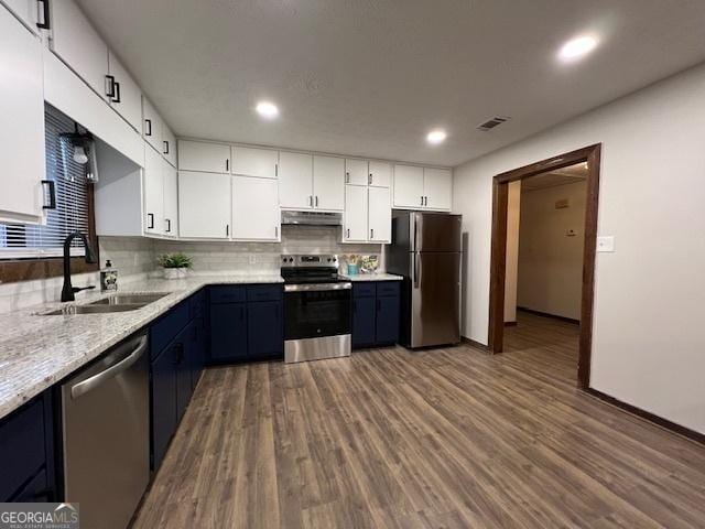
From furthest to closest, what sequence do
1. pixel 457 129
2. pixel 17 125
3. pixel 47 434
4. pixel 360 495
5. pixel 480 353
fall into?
pixel 480 353 > pixel 457 129 > pixel 360 495 > pixel 17 125 > pixel 47 434

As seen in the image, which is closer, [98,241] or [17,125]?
[17,125]

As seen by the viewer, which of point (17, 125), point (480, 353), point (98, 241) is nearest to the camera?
point (17, 125)

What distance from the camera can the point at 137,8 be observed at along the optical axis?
149 centimetres

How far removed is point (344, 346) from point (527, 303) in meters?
4.41

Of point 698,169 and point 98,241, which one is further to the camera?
point 98,241

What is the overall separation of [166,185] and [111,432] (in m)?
2.32

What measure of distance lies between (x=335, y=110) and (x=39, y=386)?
251 centimetres

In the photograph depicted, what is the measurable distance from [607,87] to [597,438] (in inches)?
96.5

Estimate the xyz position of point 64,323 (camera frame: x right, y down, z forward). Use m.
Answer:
(-1.30, 0.27, 1.35)

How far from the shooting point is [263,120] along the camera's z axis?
9.06ft

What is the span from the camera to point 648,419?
2.18m

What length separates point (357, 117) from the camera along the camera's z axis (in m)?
2.68

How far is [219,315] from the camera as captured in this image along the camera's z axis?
3049 millimetres

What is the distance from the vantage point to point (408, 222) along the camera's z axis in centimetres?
366

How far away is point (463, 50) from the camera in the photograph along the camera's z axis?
1772mm

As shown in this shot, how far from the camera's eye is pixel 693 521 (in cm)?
138

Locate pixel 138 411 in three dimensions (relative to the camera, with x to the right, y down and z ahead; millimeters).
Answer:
(-978, 671, 1366)

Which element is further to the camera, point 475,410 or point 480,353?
point 480,353

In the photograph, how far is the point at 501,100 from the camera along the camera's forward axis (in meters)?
2.36

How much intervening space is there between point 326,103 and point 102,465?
2.54 metres

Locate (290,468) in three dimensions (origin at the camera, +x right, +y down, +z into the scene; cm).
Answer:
(-35, 116, 169)

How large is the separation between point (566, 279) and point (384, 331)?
3.73m
